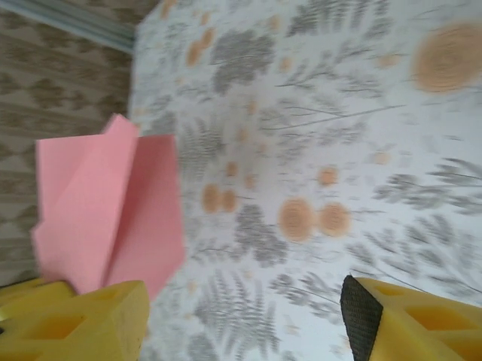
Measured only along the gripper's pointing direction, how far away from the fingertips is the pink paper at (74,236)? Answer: About 90 mm along the axis.
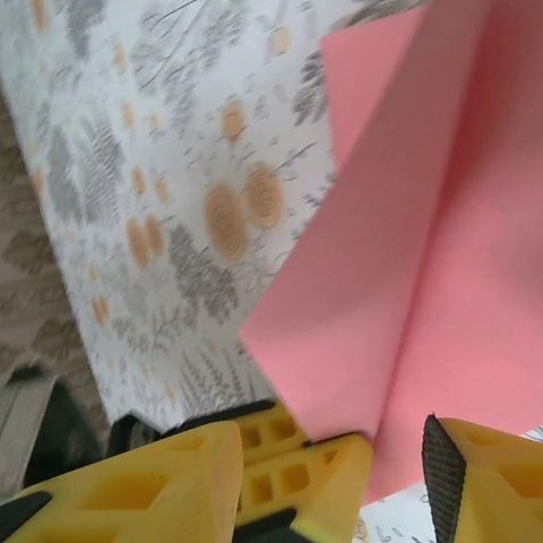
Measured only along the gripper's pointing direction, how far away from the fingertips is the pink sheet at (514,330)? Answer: About 36 mm along the axis.
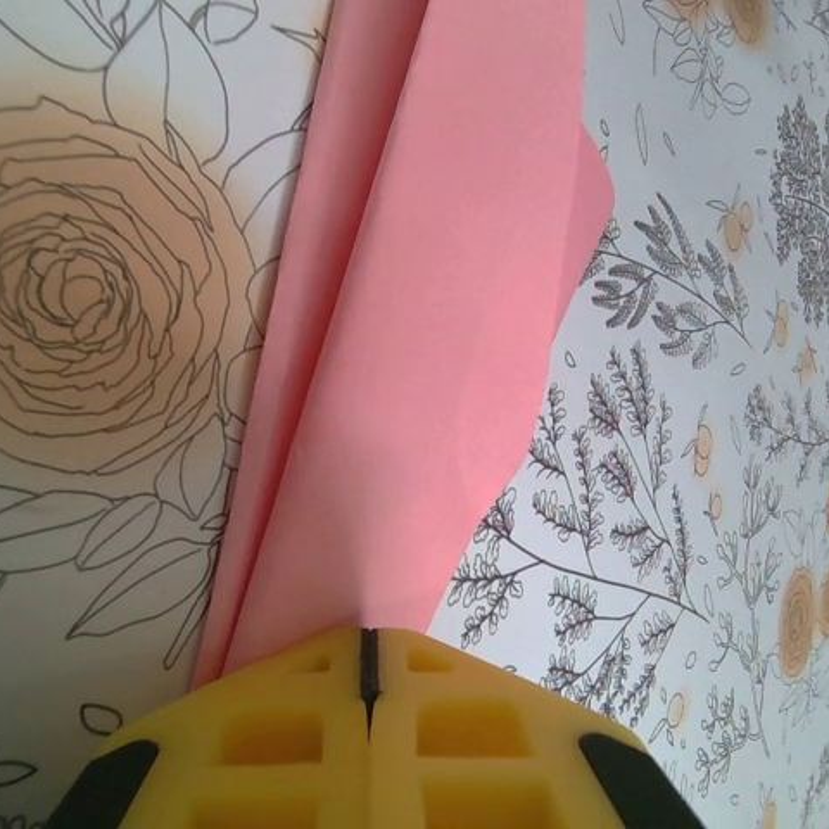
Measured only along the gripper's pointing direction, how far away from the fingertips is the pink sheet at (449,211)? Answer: About 32 mm along the axis.
